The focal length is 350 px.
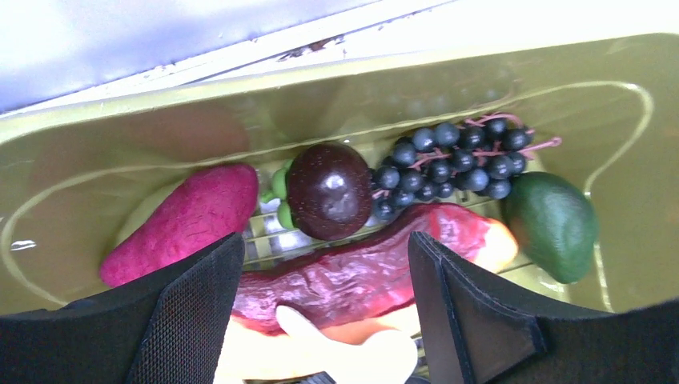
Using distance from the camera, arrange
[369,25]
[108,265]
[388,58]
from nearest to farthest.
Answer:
[388,58] → [108,265] → [369,25]

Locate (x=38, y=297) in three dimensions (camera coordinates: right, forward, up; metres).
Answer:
(-0.142, 0.160, -0.047)

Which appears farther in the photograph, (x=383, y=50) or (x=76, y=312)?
(x=383, y=50)

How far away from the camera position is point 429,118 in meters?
0.246

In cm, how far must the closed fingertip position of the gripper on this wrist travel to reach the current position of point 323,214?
6.2

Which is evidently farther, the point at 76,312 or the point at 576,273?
the point at 576,273

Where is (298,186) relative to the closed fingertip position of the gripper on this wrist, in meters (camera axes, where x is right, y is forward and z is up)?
(-0.020, 0.064, 0.024)

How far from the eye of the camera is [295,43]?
29.5 cm

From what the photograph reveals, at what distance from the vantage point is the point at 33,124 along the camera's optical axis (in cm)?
10.8

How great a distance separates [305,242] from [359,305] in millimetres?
62

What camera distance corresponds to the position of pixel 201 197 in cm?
21.1

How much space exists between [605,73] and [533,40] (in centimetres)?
8.9

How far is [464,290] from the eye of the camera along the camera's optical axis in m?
0.084

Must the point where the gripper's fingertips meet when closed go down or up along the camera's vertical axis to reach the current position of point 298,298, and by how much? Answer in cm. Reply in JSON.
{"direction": "down", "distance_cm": 5.2}

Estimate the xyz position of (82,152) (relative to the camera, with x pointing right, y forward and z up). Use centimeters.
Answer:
(-10.3, 13.6, 1.7)

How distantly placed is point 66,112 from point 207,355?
0.295 ft

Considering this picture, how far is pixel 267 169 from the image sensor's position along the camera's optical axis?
26.1 cm

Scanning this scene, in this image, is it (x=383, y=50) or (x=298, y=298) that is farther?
(x=383, y=50)

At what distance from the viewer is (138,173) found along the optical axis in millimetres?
198

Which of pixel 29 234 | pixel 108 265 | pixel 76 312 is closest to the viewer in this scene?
pixel 76 312

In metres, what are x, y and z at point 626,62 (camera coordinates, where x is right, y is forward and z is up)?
(0.147, 0.178, 0.070)

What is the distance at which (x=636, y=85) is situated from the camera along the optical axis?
19.9 centimetres

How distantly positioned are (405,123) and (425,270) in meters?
0.145

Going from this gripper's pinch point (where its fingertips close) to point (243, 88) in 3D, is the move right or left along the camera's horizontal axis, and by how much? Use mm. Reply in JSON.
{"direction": "left", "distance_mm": 27}

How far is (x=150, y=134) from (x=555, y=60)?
186 mm

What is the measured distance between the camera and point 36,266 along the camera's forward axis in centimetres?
15.9

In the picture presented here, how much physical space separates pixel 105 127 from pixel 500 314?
13.4 cm
